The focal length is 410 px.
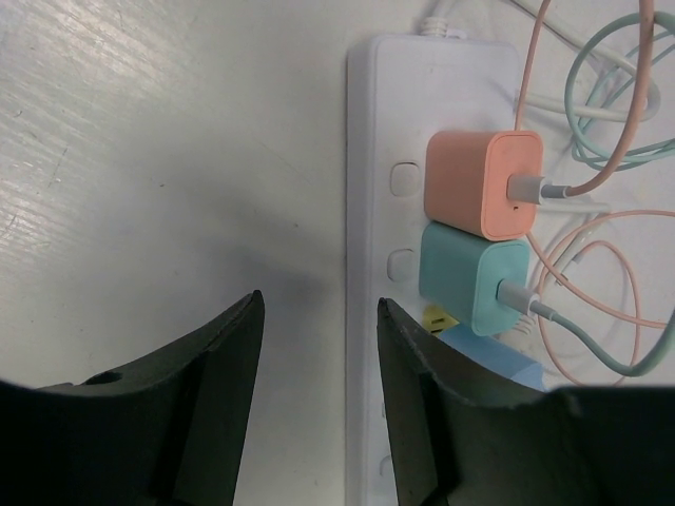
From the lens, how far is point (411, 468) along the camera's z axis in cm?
8.4

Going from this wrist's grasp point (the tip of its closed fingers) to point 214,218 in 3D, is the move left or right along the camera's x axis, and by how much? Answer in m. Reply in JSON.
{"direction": "left", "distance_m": 0.050}

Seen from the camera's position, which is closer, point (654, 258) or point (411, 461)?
point (411, 461)

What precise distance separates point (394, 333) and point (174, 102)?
13.3 centimetres

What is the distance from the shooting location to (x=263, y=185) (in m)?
0.20

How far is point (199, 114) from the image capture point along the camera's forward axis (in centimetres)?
17.5

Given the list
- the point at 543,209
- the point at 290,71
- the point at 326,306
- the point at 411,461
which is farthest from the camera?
the point at 543,209

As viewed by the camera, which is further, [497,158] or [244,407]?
[497,158]

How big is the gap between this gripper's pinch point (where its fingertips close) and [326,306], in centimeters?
8.1

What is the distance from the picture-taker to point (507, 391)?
6.9cm

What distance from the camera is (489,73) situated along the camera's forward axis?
7.46 inches

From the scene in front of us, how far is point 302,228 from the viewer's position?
0.690 feet

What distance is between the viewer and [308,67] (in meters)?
0.19

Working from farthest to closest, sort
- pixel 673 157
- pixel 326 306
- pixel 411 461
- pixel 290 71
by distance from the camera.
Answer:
pixel 673 157 > pixel 326 306 > pixel 290 71 > pixel 411 461

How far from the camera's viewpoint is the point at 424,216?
198 millimetres

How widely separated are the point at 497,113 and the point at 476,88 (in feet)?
0.06

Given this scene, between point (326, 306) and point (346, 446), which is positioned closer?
point (326, 306)

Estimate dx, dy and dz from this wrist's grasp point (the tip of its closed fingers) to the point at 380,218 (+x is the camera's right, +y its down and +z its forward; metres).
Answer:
(0.026, -0.035, 0.043)

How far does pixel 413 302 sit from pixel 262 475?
0.14 meters

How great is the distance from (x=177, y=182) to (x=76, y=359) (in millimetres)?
91

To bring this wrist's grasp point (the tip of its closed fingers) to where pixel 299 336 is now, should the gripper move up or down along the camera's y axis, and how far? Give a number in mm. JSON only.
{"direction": "down", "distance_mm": 27}

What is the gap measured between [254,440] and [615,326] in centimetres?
33.2

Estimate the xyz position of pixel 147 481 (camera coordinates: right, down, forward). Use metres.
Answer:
(-0.030, 0.036, 0.065)

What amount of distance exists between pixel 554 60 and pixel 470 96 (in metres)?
0.11

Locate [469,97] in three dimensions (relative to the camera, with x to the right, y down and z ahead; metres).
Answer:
(0.062, -0.073, 0.189)

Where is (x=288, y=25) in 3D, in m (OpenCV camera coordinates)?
(-0.021, -0.101, 0.180)

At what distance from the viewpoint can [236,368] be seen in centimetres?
11.1
